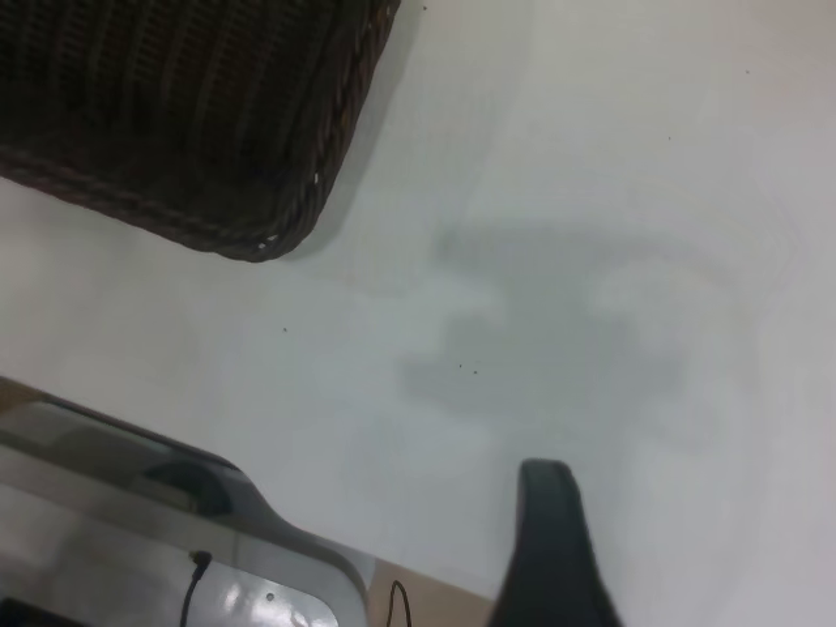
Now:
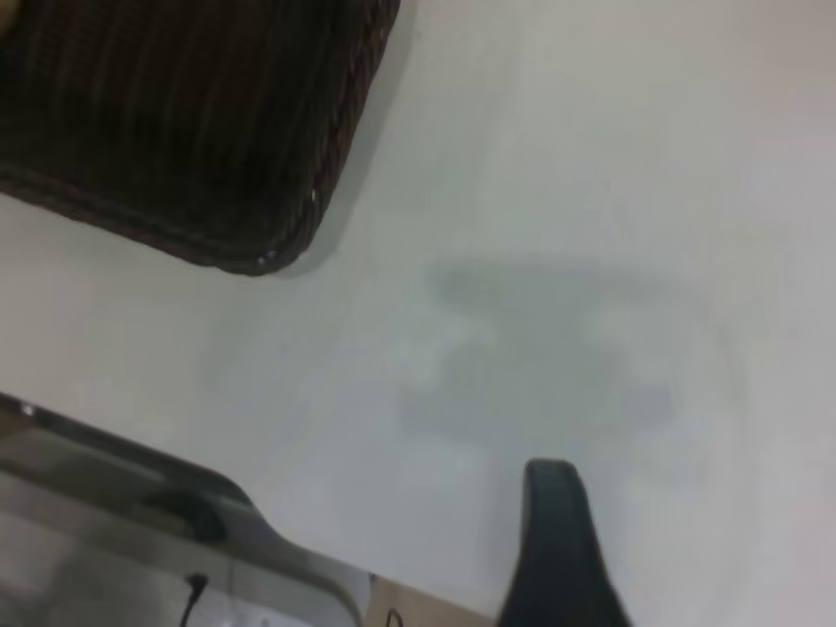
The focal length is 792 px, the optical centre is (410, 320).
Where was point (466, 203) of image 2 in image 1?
[474, 184]
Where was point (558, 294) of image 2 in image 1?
[566, 278]
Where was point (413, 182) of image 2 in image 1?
[419, 162]
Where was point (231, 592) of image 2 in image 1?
[236, 566]
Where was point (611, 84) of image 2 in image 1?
[625, 60]
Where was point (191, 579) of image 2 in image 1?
[195, 556]
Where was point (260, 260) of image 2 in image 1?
[261, 246]
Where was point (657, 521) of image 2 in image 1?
[664, 509]
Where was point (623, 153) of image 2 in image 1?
[636, 133]
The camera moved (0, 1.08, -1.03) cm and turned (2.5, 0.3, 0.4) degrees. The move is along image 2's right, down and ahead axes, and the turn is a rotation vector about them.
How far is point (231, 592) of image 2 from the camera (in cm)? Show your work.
In image 1: (236, 566)
Lens distortion: small
With the camera's turn undone = (236, 566) rotated by (-2.5, -0.3, -0.4) degrees = (231, 606)
Disparity in y = 606 - 592 = 14 px
Pixels from centre = 606 - 320 = 286 px
Depth = (focal length * move down - pixels from centre * move ahead) / disparity = (792 * 1.08 - 286 * (-1.03)) / 14 = (855.36 - (-294.58)) / 14 = 1149.94 / 14 = 82.1 cm
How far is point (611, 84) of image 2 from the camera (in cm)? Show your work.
In image 1: (625, 60)
Lens distortion: small
With the camera's turn undone = (625, 60) rotated by (-2.5, -0.3, -0.4) degrees = (616, 97)
Disparity in y = 97 - 84 = 13 px
Pixels from centre = 97 - 320 = -223 px
Depth = (focal length * move down - pixels from centre * move ahead) / disparity = (792 * 1.08 - (-223) * (-1.03)) / 13 = (855.36 - 229.69) / 13 = 625.67 / 13 = 48.1 cm
